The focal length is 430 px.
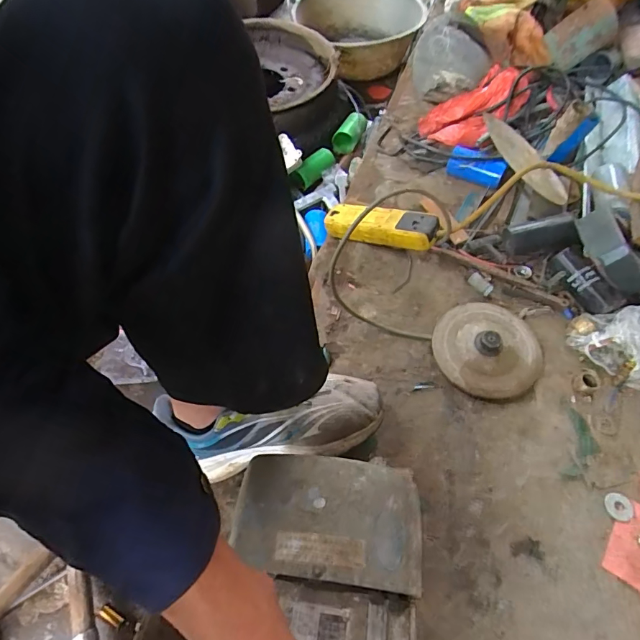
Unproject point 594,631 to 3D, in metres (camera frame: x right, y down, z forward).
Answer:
(0.286, 0.324, 0.453)

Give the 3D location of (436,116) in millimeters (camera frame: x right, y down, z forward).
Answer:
(229, -401, 859)

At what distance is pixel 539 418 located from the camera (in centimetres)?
57.2

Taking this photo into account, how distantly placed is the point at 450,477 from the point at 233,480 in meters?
0.27

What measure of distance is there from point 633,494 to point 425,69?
841 millimetres

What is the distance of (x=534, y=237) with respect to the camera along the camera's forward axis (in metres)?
0.69

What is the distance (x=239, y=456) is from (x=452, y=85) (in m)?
0.79

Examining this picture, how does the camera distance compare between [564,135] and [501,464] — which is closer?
[501,464]

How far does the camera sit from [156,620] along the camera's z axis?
1.557 ft

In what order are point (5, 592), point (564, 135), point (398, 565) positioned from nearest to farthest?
point (398, 565) → point (5, 592) → point (564, 135)

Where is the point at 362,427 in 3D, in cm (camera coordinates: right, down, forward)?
(4.9, 12.5, 50.4)

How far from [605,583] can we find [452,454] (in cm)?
19.9

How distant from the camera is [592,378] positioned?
0.58m

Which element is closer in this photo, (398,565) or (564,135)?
(398,565)

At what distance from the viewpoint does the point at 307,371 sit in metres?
0.39

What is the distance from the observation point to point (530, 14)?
0.84 metres

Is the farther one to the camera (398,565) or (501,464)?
(501,464)

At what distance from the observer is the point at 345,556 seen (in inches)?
12.84

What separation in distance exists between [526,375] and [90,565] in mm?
537

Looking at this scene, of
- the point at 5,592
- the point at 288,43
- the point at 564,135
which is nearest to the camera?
the point at 5,592

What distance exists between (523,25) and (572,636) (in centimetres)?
98.6

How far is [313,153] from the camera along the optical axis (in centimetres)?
104.7

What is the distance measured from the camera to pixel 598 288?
2.022 ft
